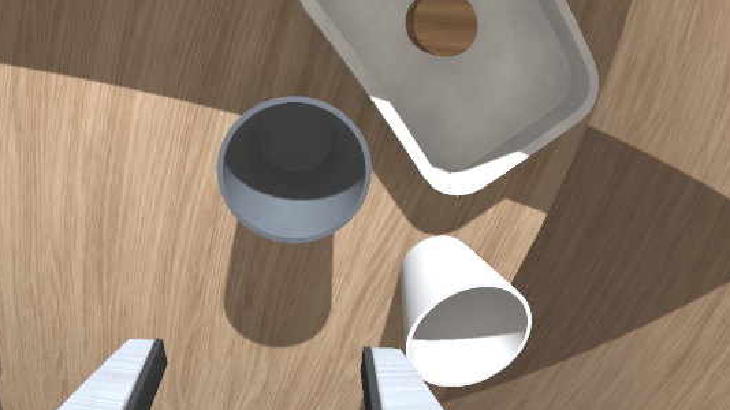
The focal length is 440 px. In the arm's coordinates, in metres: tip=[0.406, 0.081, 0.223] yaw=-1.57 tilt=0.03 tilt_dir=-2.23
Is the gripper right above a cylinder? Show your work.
Cylinder: pixel (442, 23)
Where the gripper would land: (287, 134)
Offset right in the picture ≈ 0.091 m
Offset up in the picture ≈ 0.078 m
Picture right, in the arm's axes = (cos(yaw), sin(yaw)) = (cos(-1.57), sin(-1.57)) = (0.001, -1.000)
Picture up, in the arm's axes = (-sin(yaw), cos(yaw)) = (1.000, 0.001)
Move = offset right · picture right + offset up · picture up = 0.091 · (0.001, -1.000) + 0.078 · (1.000, 0.001) = (0.078, -0.091) m
Goal = tip + move = (0.406, 0.081) + (0.078, -0.091) = (0.484, -0.010) m
Distance to move = √(0.078² + (-0.091)²) = 0.120 m
Lined up (within 0.02 m)? 0.120 ≥ 0.02, so no
